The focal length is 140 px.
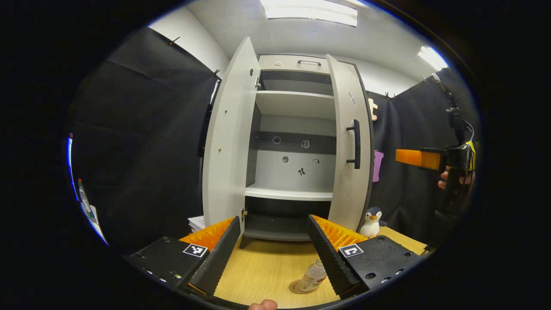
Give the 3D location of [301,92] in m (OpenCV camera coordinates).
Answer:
(0.107, -0.299, 0.499)

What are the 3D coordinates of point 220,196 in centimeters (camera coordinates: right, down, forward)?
(-12.0, 10.0, 27.6)

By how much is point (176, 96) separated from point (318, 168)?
1.074 metres

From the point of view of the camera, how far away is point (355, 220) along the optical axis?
15.83 inches

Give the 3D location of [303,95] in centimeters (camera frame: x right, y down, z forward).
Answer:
(11.6, -28.4, 50.1)

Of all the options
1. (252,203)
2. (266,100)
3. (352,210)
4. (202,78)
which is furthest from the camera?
(202,78)

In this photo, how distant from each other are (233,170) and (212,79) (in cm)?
123.9

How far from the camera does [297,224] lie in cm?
58.5

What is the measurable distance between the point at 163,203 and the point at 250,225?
59.6cm

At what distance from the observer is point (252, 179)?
685mm

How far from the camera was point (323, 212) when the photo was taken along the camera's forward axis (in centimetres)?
68.9

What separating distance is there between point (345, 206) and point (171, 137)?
100.1cm

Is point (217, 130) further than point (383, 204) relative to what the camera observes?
No

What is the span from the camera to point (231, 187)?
344mm

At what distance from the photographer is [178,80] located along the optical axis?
65.6 centimetres

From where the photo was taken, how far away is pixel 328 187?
2.354ft

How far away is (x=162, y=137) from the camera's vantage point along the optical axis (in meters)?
0.627

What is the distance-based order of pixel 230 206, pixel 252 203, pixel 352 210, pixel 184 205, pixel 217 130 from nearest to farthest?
pixel 217 130 < pixel 230 206 < pixel 352 210 < pixel 252 203 < pixel 184 205

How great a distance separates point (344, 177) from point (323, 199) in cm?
17.5

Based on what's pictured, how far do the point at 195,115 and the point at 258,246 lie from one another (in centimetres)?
107.8

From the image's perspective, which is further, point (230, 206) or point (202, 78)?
point (202, 78)

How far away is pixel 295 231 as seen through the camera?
51.2 centimetres

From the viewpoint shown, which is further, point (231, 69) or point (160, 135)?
point (160, 135)
